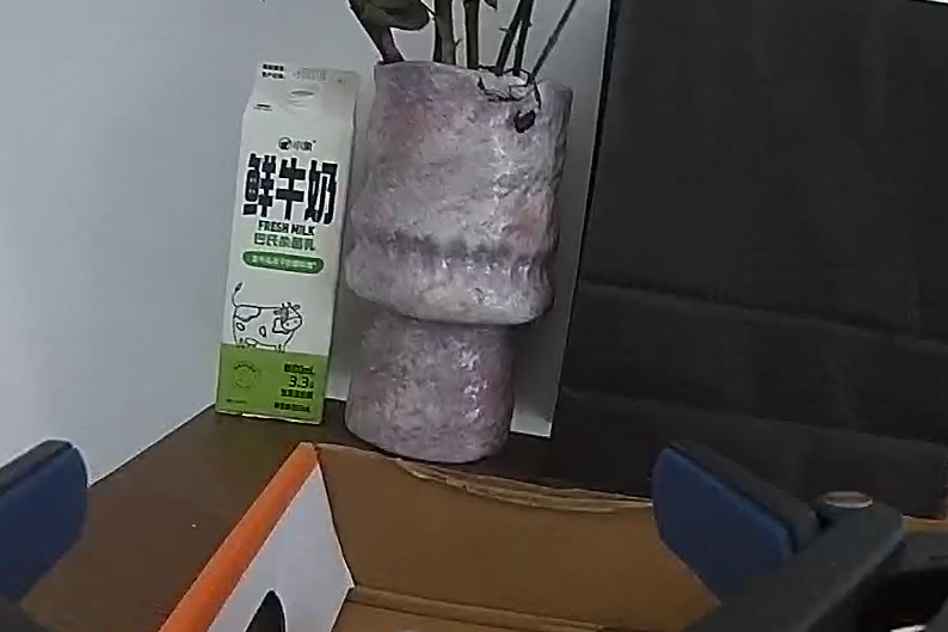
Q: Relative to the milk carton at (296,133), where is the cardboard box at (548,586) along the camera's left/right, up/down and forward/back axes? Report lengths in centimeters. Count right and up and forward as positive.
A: [12.1, -20.8, -21.3]
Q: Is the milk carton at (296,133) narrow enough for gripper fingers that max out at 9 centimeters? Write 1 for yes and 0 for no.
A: 1
